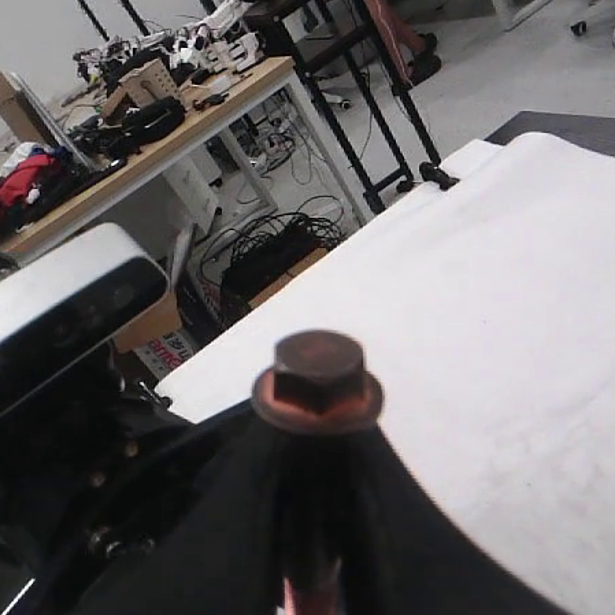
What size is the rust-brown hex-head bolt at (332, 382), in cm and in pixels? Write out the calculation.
Physical span ≈ 1.9 cm
Edge pixels: (256, 382), (377, 382)
Span in the image = 377 − 256 = 121 px
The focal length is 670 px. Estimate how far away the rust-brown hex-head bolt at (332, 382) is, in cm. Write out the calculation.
Distance from the camera = focal length × physical span ÷ span in the image = 670 × 1.9 ÷ 121 = 10.5 cm
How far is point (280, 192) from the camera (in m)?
3.114
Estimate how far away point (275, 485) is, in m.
0.095
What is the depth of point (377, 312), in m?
0.627
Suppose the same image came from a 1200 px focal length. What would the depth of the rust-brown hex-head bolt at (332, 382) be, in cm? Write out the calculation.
Distance from the camera = focal length × physical span ÷ span in the image = 1200 × 1.9 ÷ 121 = 18.8 cm
